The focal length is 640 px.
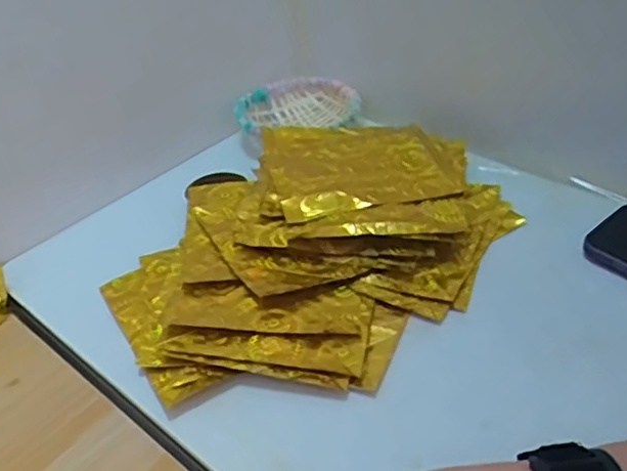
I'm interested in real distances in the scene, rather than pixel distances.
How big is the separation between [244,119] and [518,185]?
0.884ft

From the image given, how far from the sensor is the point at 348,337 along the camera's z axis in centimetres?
42.8

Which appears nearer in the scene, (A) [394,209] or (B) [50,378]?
(B) [50,378]

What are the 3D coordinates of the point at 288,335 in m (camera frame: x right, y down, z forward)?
(-0.016, 0.067, 0.429)

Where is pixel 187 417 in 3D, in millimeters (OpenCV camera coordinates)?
(-77, 111, 390)

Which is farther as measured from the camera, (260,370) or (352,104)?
(352,104)

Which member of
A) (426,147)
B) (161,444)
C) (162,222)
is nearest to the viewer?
(161,444)

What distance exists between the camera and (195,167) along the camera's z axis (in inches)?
26.10

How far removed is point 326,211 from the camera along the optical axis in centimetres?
50.1

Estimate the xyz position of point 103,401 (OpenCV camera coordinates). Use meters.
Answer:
(-0.140, 0.111, 0.425)

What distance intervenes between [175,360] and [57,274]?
28.2 centimetres

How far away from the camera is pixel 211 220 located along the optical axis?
542 mm

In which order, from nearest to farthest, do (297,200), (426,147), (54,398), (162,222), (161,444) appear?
(161,444) < (54,398) < (297,200) < (426,147) < (162,222)

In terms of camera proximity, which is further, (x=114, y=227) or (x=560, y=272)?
(x=114, y=227)

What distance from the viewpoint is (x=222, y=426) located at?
38.4 cm

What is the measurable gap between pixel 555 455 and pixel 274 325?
197mm

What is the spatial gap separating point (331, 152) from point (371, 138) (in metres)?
0.039

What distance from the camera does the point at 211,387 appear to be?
0.406 meters

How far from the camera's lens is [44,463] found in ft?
1.314

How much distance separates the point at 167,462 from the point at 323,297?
6.07 inches

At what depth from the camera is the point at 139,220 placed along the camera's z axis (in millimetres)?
648

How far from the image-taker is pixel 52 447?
0.408 metres

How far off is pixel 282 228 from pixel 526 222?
197 millimetres
